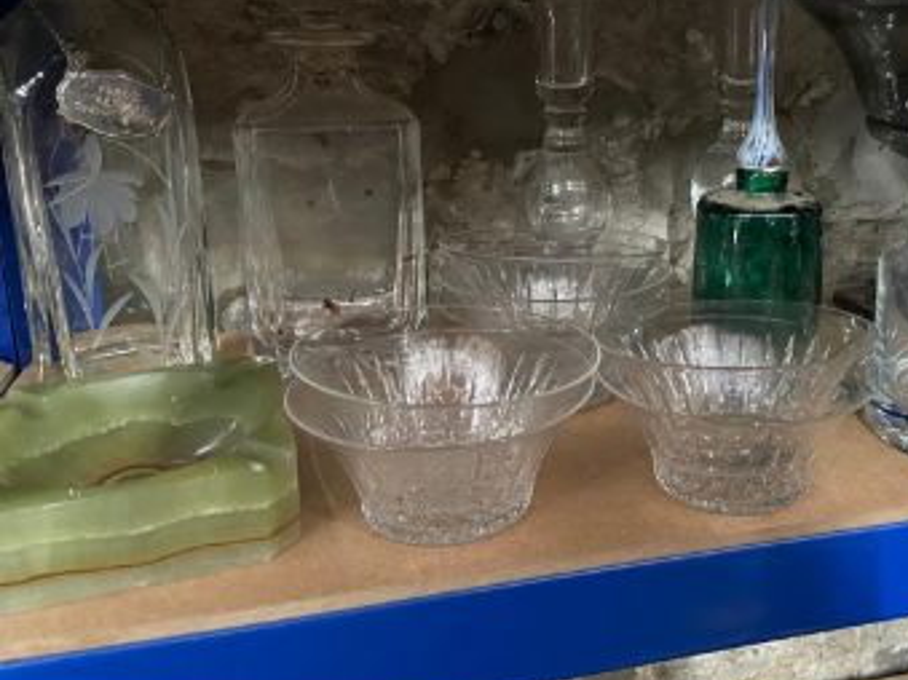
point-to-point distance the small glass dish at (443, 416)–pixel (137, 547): 5.5 inches.
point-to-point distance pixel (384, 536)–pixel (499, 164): 12.4 inches.
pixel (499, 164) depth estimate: 34.9 inches.
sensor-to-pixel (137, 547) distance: 23.1 inches.
